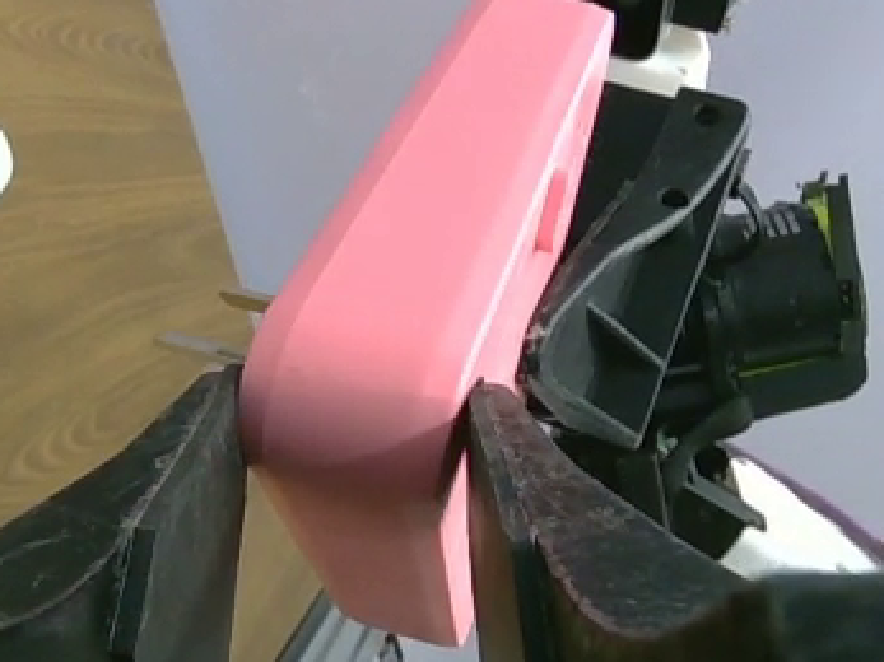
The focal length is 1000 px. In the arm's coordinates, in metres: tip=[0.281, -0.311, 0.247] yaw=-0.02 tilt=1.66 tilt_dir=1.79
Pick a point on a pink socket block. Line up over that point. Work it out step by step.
Pink socket block: at (429, 276)
Where the gripper would land: left of the picture
Error right in the picture: about -0.012 m, after correcting for the viewing angle (in raw pixels, the point is right of the landing spot)
Error up in the picture: about 0.007 m
Picture right, in the arm's axes = (cos(yaw), sin(yaw)) = (cos(-0.02), sin(-0.02)) = (1.000, -0.020)
Picture up, in the arm's axes = (-sin(yaw), cos(yaw)) = (0.020, 1.000)
Move = error right * picture right + error up * picture up = -0.012 * (1.000, -0.020) + 0.007 * (0.020, 1.000) = (-0.012, 0.007) m
New position = tip + move = (0.281, -0.311) + (-0.012, 0.007) = (0.269, -0.304) m
Distance to move = sqrt((-0.012)^2 + 0.007^2) = 0.014 m
Already lined up (within 0.02 m)? 0.014 < 0.02, so yes
